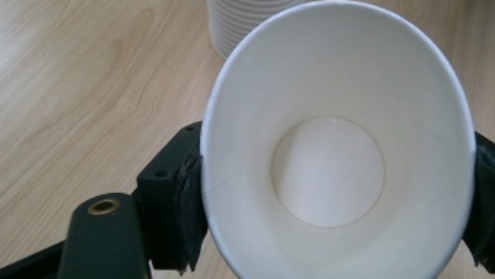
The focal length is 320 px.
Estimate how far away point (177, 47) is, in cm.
25.7
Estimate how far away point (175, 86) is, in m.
0.240
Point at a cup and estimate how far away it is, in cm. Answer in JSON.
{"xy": [339, 158], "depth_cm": 12.9}
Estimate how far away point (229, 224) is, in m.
0.084
